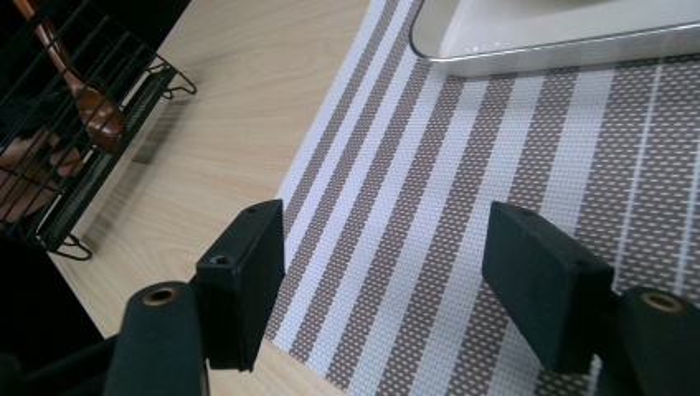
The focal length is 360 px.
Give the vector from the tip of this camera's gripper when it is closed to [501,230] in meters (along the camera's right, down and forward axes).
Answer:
(0.029, 0.001, -0.024)

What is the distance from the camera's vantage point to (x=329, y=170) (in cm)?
19.3

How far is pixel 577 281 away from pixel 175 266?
9.39 inches

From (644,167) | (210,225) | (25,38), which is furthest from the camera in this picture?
(25,38)

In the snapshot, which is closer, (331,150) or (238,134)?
(331,150)

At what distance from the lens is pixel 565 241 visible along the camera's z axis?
7.2cm

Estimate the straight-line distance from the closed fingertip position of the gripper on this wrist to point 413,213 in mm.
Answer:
41

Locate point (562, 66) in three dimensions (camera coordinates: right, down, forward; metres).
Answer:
(0.080, -0.049, 0.134)

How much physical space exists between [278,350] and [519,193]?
0.118m

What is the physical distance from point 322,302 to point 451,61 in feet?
0.383

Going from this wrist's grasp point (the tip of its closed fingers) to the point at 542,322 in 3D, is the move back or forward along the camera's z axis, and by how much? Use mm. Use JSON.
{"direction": "back", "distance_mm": 41}

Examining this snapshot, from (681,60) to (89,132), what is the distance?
1.380 feet

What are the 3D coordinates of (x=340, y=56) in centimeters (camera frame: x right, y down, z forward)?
(-0.6, -9.5, 24.1)

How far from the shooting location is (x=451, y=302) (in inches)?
4.85

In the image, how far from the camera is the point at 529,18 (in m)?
0.156

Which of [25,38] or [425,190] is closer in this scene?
[425,190]

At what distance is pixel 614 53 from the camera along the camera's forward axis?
12.0cm

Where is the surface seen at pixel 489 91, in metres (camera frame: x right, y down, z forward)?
(0.061, -0.046, 0.155)

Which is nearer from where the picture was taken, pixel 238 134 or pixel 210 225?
pixel 210 225

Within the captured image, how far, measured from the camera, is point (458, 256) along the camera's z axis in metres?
0.129

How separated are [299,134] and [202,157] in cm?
11.4

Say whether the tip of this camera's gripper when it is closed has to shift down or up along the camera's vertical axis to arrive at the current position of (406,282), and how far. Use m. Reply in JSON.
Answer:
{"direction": "down", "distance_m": 0.026}

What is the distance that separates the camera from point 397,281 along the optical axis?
13.9 centimetres

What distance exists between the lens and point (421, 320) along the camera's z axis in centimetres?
12.6

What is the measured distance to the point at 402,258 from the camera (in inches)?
5.61

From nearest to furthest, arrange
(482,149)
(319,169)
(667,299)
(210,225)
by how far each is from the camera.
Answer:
(667,299)
(482,149)
(319,169)
(210,225)

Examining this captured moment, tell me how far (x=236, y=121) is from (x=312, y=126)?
9.7cm
